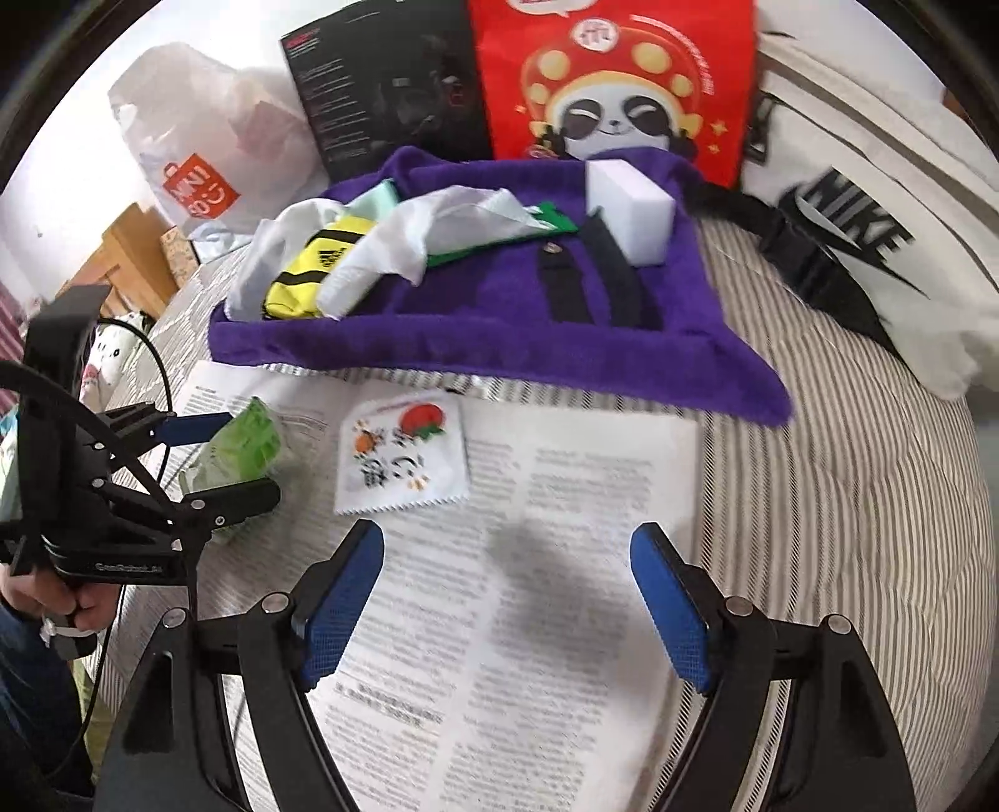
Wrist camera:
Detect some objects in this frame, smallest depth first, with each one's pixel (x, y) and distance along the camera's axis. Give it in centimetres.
- open newspaper: [506, 651], 13.1 cm
- white snack packet: [408, 450], 18.2 cm
- white sponge block: [639, 214], 19.5 cm
- black strap: [805, 264], 19.6 cm
- black strap: [622, 284], 20.6 cm
- yellow adidas cloth: [293, 294], 21.2 cm
- purple towel: [487, 313], 22.4 cm
- black strap: [561, 277], 23.1 cm

